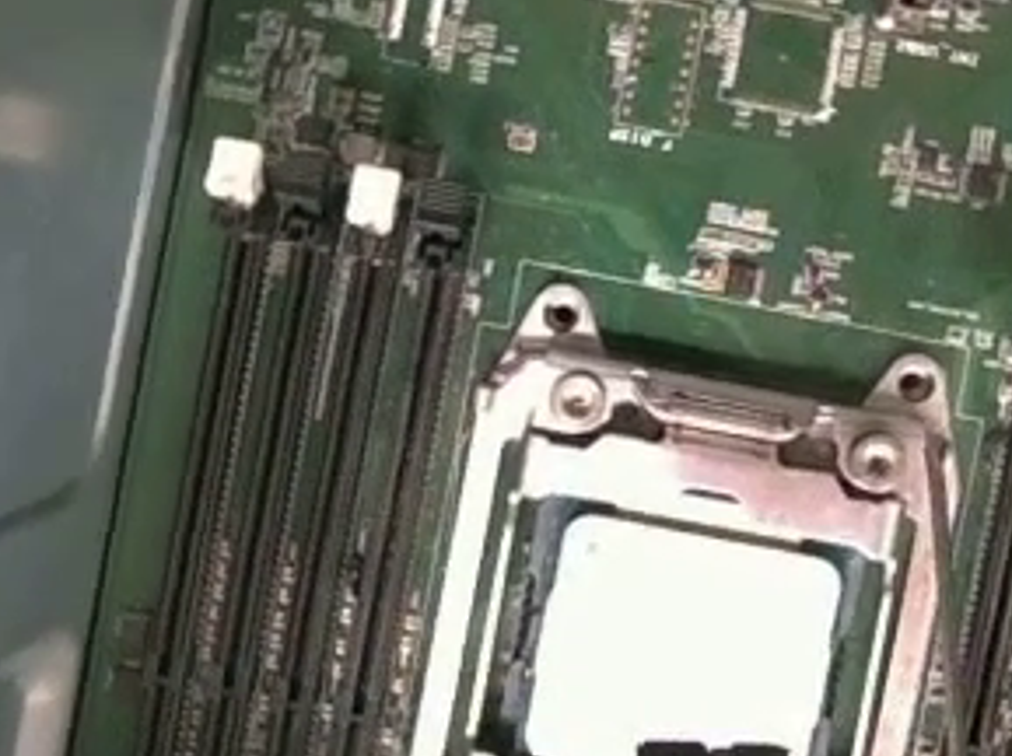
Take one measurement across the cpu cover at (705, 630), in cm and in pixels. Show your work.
Physical size ~ 8.0 cm
Edge pixels: (444, 582), (946, 675)
Size in pixels = sqrt((946 - 444)**2 + (675 - 582)**2) = 511 px
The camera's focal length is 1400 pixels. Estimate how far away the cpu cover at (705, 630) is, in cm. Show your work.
Distance from the camera = focal length * physical size / size in pixels = 1400 * 8.0 / 511 = 21.9 cm
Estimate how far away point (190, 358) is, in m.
0.216
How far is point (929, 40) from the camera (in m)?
0.216
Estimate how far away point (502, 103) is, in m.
0.216
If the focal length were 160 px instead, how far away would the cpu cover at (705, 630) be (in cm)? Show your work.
Distance from the camera = focal length * physical size / size in pixels = 160 * 8.0 / 511 = 2.5 cm
